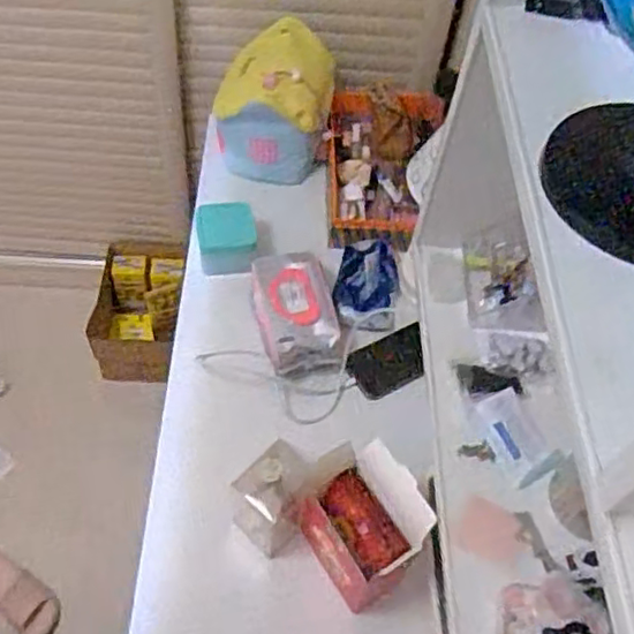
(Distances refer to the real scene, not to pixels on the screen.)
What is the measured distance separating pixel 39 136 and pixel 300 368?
1.199 m

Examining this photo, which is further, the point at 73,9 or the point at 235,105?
the point at 73,9

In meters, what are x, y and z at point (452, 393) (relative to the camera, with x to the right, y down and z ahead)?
(0.145, 0.082, 0.828)

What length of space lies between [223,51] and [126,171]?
54.5cm

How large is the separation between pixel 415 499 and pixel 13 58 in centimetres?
143.3

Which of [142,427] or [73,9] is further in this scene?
[142,427]

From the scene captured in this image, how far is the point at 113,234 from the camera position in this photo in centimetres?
227.5

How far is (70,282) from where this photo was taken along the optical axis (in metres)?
2.406

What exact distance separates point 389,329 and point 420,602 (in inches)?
18.33

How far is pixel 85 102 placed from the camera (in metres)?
1.808

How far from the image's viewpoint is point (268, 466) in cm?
93.9

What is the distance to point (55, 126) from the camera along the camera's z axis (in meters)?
1.905

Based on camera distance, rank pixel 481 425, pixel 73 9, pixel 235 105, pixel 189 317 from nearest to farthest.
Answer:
pixel 481 425, pixel 189 317, pixel 235 105, pixel 73 9

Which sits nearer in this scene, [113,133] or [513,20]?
[513,20]

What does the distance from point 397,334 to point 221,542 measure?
18.02 inches

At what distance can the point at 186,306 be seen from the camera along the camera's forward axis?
1.232 m

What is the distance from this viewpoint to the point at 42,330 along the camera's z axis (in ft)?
7.736

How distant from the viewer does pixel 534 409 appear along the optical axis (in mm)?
807

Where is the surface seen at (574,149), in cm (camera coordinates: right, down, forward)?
(18.2, -12.1, 53.5)

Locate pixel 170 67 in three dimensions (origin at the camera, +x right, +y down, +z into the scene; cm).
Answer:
(-35.8, -60.6, 172.2)

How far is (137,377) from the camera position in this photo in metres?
2.187

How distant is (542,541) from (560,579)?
37mm

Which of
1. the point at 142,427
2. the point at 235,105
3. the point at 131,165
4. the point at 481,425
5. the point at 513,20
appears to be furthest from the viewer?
the point at 142,427
